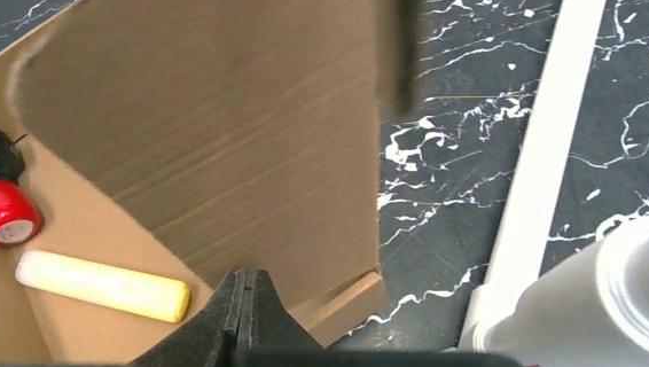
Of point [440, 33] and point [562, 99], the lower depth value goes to point [562, 99].
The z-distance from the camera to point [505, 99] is 35 centimetres.
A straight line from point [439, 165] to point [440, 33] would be 11 centimetres long.
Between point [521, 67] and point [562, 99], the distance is 5 centimetres.
